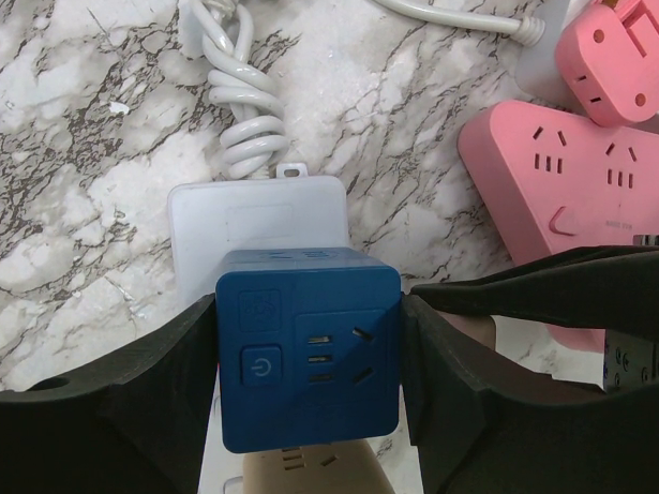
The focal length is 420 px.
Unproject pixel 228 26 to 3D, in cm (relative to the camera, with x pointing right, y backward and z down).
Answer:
(-4.8, -20.2, -10.6)

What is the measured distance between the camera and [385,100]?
0.219 metres

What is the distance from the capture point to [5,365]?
0.656ft

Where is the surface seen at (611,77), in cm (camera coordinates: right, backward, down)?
(12.9, -19.0, -7.7)

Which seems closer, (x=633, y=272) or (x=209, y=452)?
(x=633, y=272)

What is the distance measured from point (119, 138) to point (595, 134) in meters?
0.233

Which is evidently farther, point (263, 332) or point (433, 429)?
point (263, 332)

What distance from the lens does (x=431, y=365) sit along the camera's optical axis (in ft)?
0.330

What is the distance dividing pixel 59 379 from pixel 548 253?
0.651ft

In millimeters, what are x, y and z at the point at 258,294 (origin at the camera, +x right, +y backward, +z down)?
(-21, -128, 14)

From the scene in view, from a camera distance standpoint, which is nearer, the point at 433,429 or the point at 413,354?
the point at 433,429

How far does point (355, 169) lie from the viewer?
0.722ft

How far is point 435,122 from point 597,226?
96 mm

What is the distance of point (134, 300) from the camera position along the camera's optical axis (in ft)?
0.680

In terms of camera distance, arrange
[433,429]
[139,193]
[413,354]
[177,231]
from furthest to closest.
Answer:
[139,193] → [177,231] → [413,354] → [433,429]

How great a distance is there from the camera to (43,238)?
0.198 meters

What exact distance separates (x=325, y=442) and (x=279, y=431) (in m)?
0.015

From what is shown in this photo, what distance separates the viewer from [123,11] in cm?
19.4

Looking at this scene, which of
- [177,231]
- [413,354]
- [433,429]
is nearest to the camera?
[433,429]

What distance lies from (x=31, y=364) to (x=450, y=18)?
0.272 m

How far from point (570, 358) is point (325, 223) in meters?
0.182

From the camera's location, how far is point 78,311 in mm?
203

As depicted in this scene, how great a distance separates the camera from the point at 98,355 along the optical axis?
207 mm
